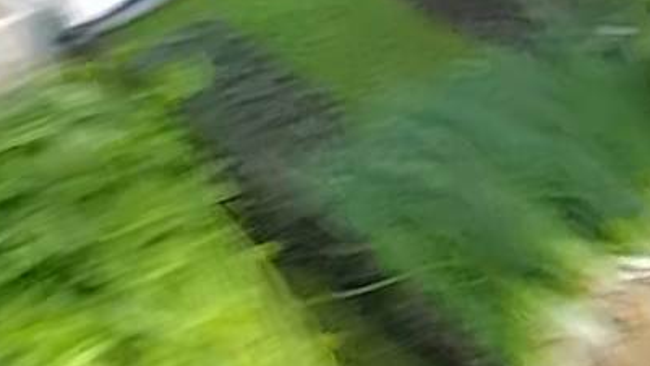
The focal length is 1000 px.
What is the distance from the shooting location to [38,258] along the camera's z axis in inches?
37.51

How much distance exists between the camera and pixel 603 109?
1042mm

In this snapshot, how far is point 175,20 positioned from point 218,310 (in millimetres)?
432

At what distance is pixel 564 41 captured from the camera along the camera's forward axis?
1.119 meters

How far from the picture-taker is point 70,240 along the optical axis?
964 mm

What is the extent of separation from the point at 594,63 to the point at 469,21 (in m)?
0.190

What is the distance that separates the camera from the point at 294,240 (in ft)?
3.356

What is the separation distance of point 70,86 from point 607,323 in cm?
57.2

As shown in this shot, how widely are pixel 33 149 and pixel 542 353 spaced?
1.707ft

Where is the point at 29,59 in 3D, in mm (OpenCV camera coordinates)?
(-294, -125, 1029)

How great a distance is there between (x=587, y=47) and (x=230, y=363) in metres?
0.522

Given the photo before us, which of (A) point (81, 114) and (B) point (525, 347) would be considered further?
(A) point (81, 114)

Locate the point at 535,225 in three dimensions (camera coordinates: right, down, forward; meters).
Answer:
(0.206, 0.042, 0.970)

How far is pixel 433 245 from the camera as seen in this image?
38.13 inches

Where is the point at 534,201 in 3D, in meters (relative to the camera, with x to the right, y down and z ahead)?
(0.208, 0.019, 0.982)

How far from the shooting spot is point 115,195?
98.6cm

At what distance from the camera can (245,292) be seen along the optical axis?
0.968 meters

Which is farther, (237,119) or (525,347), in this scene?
(237,119)

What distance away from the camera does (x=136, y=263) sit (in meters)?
0.960

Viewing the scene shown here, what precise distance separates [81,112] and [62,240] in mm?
134

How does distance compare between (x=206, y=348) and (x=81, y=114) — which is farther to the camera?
(x=81, y=114)
